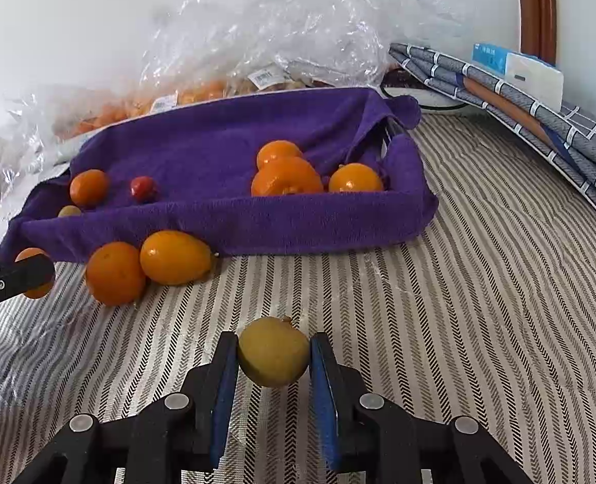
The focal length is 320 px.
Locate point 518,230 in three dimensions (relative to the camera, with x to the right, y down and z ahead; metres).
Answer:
(0.153, -0.010, 0.181)

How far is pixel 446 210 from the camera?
203mm

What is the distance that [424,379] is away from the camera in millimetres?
121

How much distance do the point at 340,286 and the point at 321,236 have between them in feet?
0.094

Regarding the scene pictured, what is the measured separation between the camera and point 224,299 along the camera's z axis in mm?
167

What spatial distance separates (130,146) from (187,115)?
0.265 feet

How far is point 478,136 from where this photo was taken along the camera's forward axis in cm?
29.0

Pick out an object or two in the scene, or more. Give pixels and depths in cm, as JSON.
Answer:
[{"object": "small yellow-green fruit", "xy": [274, 352], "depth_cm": 10.2}, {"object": "striped bedcover", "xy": [474, 322], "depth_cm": 13.8}]

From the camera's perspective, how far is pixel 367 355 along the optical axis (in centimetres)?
13.4

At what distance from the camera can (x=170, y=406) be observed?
2.70 inches

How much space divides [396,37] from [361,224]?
27.6 cm

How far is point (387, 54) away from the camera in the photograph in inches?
12.65

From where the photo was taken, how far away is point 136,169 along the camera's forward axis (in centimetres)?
30.1

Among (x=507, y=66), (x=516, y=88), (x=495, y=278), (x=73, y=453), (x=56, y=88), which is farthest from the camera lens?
(x=56, y=88)

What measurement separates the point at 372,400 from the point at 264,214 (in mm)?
116

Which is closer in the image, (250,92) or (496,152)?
(496,152)

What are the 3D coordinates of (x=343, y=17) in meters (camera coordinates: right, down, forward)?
(0.060, -0.274, 0.314)

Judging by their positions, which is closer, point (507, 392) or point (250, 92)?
point (507, 392)
